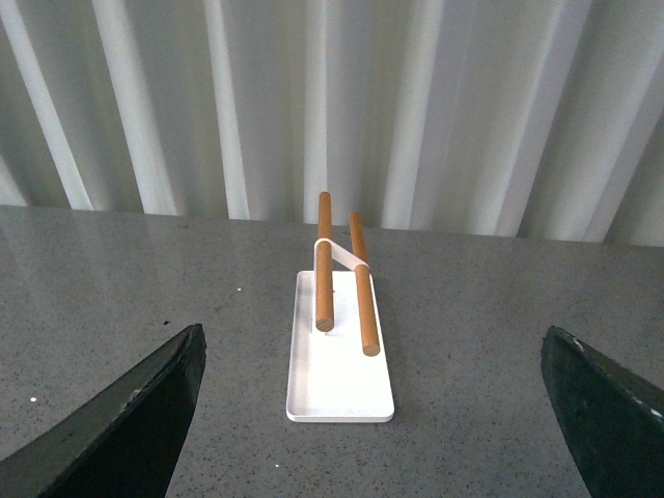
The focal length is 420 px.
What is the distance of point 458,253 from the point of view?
0.683 metres

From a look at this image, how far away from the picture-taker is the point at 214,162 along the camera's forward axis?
72.7 cm

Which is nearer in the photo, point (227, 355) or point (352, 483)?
point (352, 483)

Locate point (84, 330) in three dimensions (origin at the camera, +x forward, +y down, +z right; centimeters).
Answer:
(49.2, 9.0, -29.6)

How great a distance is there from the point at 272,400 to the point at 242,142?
1.354 feet

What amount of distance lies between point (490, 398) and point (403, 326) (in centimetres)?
13.3

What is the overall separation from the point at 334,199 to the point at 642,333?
479mm

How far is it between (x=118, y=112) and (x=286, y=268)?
15.49 inches

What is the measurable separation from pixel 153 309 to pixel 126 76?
35.8cm

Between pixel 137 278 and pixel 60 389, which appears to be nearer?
pixel 60 389

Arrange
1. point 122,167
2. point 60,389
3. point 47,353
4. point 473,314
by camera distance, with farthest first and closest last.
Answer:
point 122,167, point 473,314, point 47,353, point 60,389

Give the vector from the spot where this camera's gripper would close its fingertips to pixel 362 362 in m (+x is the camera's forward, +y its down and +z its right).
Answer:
(0.363, 0.099, 0.026)

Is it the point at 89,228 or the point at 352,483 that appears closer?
the point at 352,483

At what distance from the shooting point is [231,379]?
1.438 feet

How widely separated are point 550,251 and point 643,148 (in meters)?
0.208

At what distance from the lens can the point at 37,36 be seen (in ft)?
1.959

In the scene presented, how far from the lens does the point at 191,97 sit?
670 millimetres

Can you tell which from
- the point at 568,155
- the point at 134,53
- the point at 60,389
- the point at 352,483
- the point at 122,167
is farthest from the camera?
the point at 122,167

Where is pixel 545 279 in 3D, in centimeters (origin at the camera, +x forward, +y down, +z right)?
(62.9, 3.7, 32.6)

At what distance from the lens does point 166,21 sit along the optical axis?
1.976 ft

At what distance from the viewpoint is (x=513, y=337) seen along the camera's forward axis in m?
0.514

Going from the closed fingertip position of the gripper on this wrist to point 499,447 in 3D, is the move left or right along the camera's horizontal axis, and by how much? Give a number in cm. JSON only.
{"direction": "right", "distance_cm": 14.7}

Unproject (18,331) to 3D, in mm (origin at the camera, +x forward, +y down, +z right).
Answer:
(487, 91, -372)

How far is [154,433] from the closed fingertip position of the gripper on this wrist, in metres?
0.050

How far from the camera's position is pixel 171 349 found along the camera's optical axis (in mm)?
87

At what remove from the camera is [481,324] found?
1.751 feet

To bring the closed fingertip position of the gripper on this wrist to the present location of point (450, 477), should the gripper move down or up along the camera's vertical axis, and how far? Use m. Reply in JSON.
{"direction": "down", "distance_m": 0.171}
